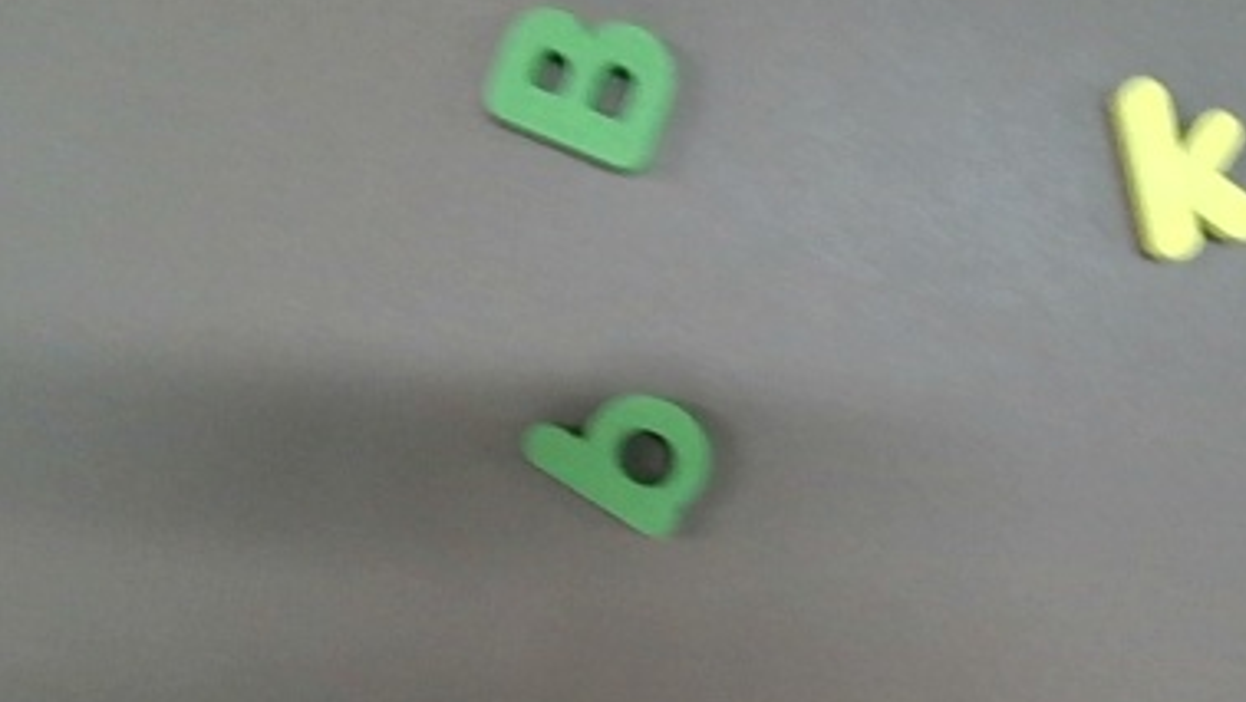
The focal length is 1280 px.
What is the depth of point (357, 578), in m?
0.248
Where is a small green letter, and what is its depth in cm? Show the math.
Location: (591, 90)
Edges: (499, 51), (666, 112)
Size in the image = sqrt((666 - 499)^2 + (112 - 51)^2) = 178 px
Physical size ≈ 3.2 cm
Depth = focal length * physical size / size in the image = 1280 * 3.2 / 178 = 23.0 cm
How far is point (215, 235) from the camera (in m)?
0.238
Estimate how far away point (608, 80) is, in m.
0.236
